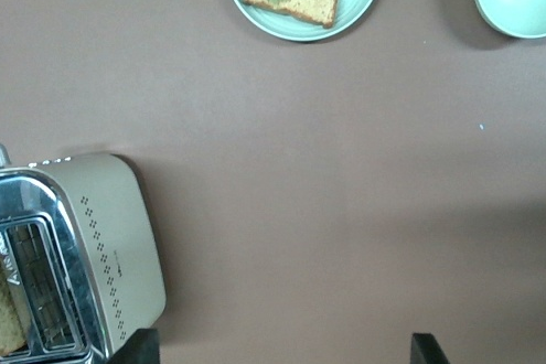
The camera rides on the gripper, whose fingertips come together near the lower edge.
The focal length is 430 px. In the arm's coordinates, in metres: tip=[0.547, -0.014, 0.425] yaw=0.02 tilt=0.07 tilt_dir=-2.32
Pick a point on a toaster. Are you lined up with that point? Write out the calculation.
Toaster: pixel (56, 256)
Going straight down, the gripper lands at: (320, 196)
Offset right in the image ≈ -0.263 m
Offset up in the image ≈ -0.033 m
Image right, in the arm's axes = (cos(yaw), sin(yaw)) = (cos(0.02), sin(0.02)) = (1.000, 0.020)
Image up, in the arm's axes = (-sin(yaw), cos(yaw)) = (-0.020, 1.000)
Move = offset right × image right + offset up × image up = -0.263 × (1.000, 0.020) + (-0.033) × (-0.020, 1.000) = (-0.262, -0.038) m
New position = tip + move = (0.547, -0.014) + (-0.262, -0.038) = (0.285, -0.052) m
Length of the move = √((-0.262)² + (-0.038)²) = 0.265 m
Lined up (within 0.02 m)? 0.265 ≥ 0.02, so no
